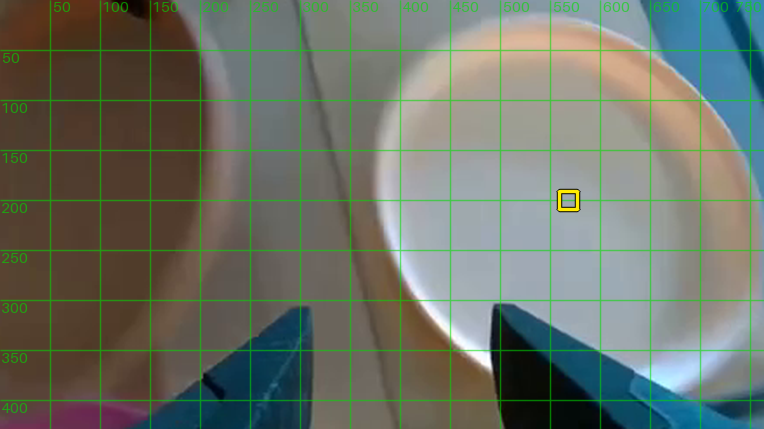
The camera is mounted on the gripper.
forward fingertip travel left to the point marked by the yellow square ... 6.5 inches
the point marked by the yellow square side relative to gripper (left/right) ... right
